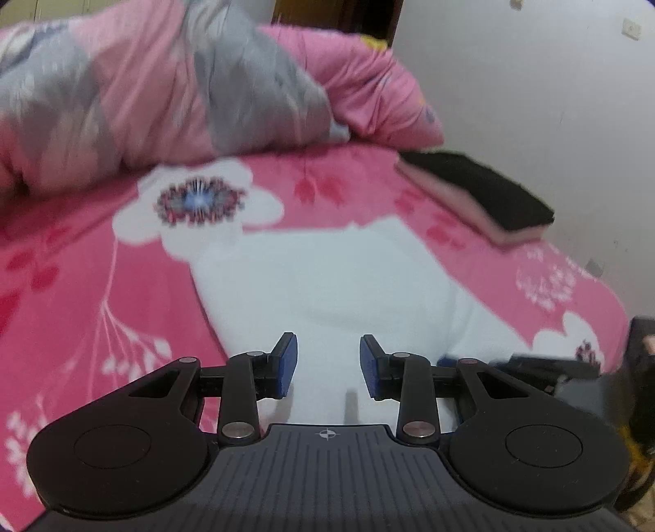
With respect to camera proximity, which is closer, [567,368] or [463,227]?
[567,368]

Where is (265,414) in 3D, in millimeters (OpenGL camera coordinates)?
(-38, -88, -170)

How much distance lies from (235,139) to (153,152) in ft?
0.467

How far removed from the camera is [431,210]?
516 millimetres

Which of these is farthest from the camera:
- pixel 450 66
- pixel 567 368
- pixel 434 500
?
pixel 450 66

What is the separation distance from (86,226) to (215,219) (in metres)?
0.183

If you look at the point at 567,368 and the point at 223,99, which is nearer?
the point at 567,368

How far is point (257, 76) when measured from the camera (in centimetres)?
42.1

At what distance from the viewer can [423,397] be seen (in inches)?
2.93

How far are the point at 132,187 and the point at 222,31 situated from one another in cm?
29.9

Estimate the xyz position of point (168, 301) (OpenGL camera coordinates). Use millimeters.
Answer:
(-148, -29, -257)

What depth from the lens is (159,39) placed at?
0.298 metres

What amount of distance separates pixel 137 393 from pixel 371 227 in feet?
1.045

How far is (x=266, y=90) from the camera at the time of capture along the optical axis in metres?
0.437

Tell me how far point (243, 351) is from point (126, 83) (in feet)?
1.237

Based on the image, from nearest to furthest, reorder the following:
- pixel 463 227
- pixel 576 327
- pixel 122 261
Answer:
1. pixel 122 261
2. pixel 576 327
3. pixel 463 227

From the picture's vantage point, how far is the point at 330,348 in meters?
0.214

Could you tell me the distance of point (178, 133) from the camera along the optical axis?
40.5 centimetres

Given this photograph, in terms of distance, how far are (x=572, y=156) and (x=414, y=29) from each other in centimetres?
119.6

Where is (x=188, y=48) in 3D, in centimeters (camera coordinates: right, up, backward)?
(-21.5, 34.2, -34.5)

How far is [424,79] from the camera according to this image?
4.747 feet

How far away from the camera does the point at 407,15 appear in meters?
1.371

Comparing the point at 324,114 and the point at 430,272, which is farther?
the point at 324,114
